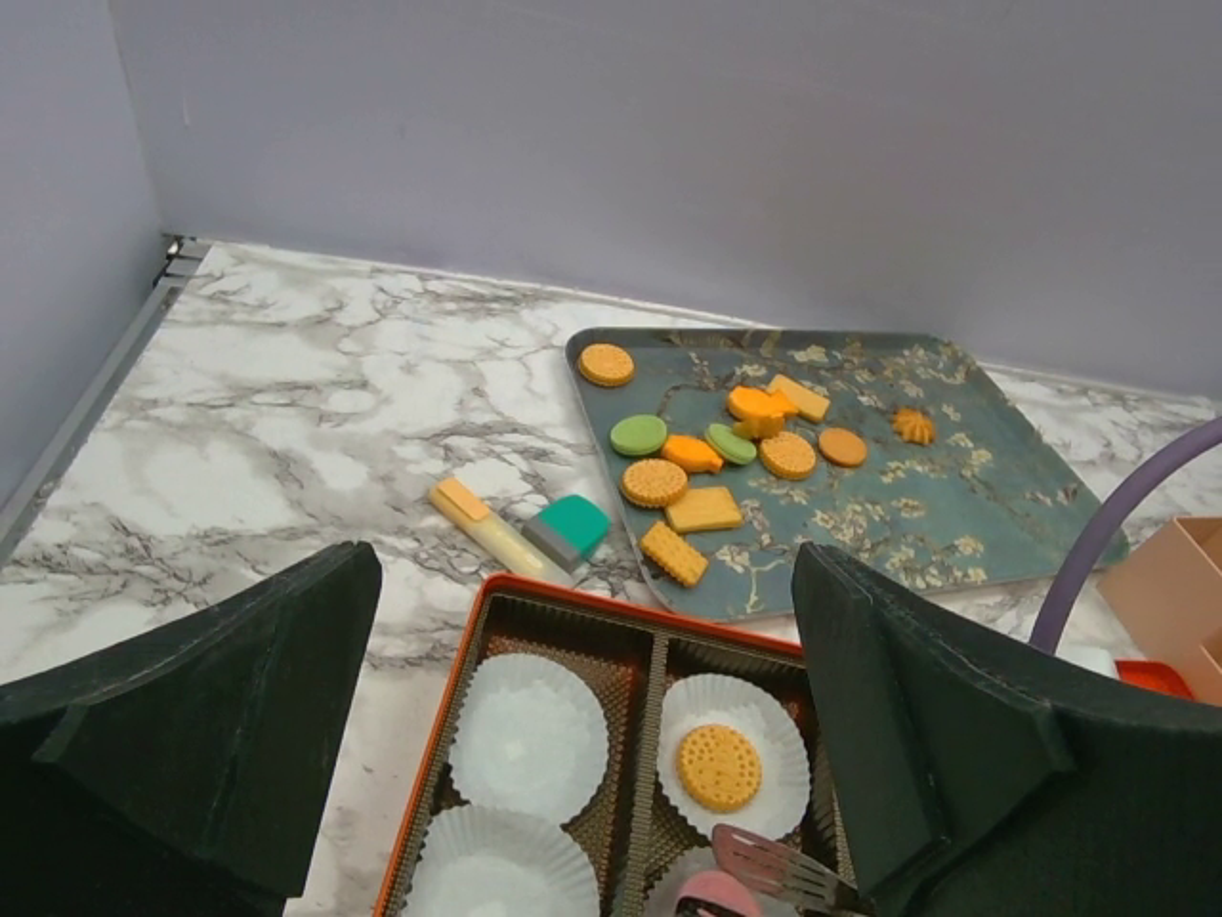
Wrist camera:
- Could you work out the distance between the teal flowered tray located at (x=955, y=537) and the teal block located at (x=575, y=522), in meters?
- about 0.319m
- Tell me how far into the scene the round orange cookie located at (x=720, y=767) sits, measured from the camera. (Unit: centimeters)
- about 41.5cm
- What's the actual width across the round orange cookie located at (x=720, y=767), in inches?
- about 1.9in
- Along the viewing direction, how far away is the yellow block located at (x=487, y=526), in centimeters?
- about 50.1cm
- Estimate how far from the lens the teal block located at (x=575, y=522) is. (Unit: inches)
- about 20.2in
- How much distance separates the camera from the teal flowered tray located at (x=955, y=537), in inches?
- about 23.9in
